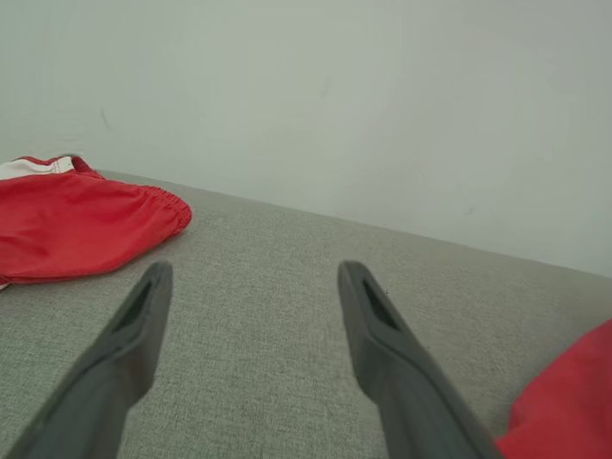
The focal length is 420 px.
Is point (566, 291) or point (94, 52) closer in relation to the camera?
point (566, 291)

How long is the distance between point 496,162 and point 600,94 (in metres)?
0.150

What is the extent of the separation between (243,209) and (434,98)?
1.064 feet

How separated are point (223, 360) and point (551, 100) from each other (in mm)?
576

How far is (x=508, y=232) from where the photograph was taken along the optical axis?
67.6 cm

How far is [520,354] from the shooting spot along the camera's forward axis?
1.009ft

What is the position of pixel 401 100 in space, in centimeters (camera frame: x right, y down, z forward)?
(12.7, -17.4, 58.9)

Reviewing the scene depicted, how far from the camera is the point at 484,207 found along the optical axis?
65.8cm

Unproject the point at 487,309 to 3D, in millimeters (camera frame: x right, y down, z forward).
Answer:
(143, 63, 354)

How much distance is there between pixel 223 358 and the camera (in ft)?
0.769

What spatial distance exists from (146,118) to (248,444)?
0.508 m

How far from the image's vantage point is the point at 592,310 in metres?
0.401

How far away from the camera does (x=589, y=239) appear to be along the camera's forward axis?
2.246 ft

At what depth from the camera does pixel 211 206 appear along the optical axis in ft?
1.371

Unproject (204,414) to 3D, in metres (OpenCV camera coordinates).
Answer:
(-0.051, 0.093, 0.203)

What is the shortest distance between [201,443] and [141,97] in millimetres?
510

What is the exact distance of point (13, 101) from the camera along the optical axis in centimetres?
56.1

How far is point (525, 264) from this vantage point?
480 millimetres

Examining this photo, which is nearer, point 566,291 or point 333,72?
point 566,291

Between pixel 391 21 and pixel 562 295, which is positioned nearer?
pixel 562 295

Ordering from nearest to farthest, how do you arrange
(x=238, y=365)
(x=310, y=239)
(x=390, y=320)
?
1. (x=390, y=320)
2. (x=238, y=365)
3. (x=310, y=239)

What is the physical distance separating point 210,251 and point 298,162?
1.031ft

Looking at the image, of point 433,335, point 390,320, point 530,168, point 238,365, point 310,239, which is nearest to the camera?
point 390,320
